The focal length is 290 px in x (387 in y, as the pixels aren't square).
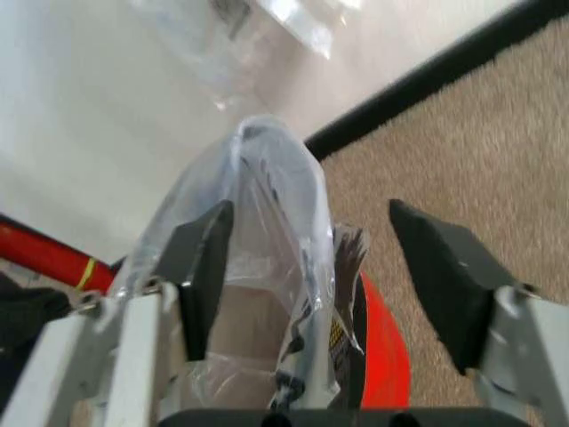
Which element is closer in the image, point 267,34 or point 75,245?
point 267,34

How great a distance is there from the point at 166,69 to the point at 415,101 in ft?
1.30

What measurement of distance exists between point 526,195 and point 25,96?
2.431 feet

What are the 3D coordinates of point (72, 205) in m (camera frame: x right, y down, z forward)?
(-0.492, -0.017, 0.673)

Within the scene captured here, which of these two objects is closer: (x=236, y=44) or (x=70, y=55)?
(x=236, y=44)

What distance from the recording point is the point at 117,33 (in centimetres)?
40.2

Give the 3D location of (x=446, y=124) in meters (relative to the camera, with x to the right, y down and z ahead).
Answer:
(0.248, -0.103, 0.432)

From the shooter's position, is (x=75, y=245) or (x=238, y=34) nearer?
(x=238, y=34)

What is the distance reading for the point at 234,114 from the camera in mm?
494

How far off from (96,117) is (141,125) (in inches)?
2.99

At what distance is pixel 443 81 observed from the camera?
17.43 inches

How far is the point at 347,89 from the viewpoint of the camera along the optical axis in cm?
46.2

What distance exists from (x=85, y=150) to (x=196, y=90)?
26.3cm

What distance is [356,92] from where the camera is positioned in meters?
0.47

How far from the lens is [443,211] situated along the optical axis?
1.308 feet

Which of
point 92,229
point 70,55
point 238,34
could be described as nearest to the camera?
point 238,34

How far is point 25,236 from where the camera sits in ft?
2.49

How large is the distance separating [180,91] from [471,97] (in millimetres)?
445

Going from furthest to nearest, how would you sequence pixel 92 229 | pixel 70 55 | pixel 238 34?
pixel 92 229, pixel 70 55, pixel 238 34

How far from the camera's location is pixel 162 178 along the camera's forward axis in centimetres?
60.5

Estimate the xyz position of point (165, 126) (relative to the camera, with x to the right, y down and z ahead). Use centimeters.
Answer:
(-20.7, -11.9, 51.4)

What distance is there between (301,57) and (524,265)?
1.124 ft

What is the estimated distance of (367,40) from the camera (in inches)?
16.04
